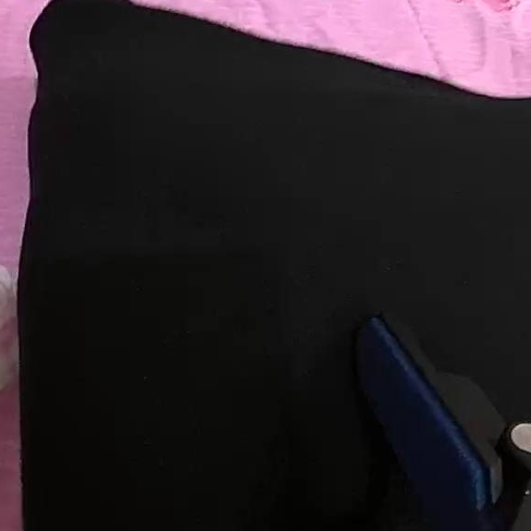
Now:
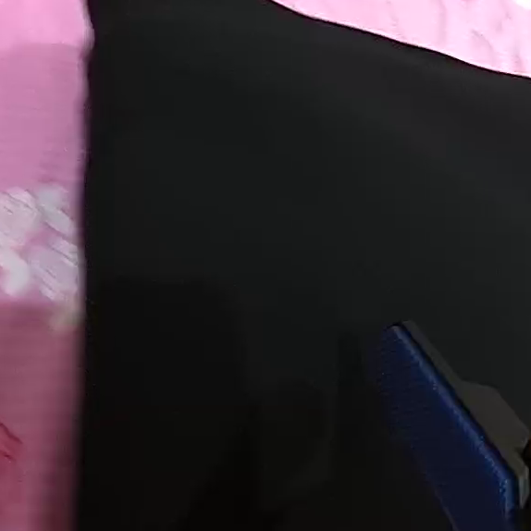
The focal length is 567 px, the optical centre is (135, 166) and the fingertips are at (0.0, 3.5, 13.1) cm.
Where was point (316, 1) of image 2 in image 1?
[340, 17]
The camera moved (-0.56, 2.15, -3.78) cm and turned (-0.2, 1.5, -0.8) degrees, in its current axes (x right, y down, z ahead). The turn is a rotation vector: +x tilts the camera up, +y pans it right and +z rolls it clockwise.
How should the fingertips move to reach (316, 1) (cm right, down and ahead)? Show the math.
Match in image 1: (340, 17)
Lens distortion: too large to triangulate
Depth by eye ≈ 32.4 cm
Right of the camera ≈ 11.1 cm
Down from the camera ≈ -10.1 cm
From the fingertips = (right, down, depth) - fingertips = (11.1, -10.1, 32.4) - (0.0, 3.5, 13.1) = (11.1, -13.6, 19.3) cm
Would the fingertips close on that exact spot? no
